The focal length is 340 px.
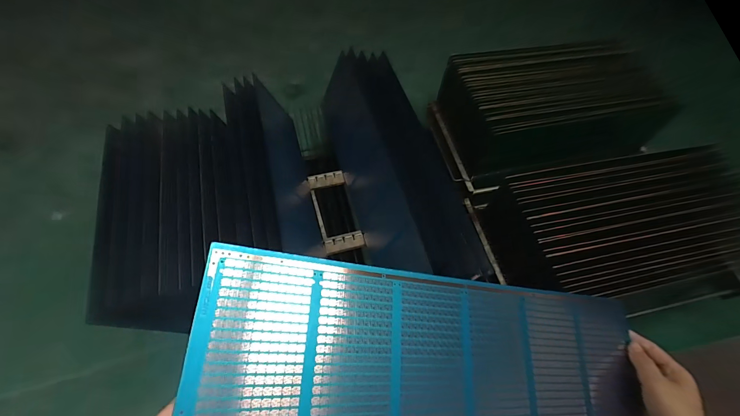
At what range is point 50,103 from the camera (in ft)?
4.18

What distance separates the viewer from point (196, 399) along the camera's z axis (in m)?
0.23

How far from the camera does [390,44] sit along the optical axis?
5.700 ft

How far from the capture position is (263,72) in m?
1.47

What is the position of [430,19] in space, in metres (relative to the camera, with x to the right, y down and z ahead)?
(0.290, -0.910, 1.621)

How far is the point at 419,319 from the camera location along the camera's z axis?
13.06 inches

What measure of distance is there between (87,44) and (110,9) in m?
0.20

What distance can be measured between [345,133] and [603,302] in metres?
0.52

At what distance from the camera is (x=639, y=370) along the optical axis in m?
0.41

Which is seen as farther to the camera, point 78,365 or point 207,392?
point 78,365

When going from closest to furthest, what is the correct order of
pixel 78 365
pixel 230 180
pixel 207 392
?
1. pixel 207 392
2. pixel 230 180
3. pixel 78 365

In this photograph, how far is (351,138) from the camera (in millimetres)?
686

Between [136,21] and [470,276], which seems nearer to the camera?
[470,276]

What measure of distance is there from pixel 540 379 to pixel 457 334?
132mm

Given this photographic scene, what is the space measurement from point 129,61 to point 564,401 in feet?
6.42

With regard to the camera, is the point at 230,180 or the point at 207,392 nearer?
the point at 207,392

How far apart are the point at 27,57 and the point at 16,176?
0.52 m

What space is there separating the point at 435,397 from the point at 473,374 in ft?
0.16

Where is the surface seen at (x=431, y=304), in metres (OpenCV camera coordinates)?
(0.063, 0.099, 0.342)

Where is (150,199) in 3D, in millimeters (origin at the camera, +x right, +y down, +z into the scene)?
(-304, -12, 466)

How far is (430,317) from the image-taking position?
0.34 meters

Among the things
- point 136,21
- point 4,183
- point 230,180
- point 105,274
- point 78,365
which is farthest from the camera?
point 136,21

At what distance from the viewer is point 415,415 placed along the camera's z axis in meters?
0.30
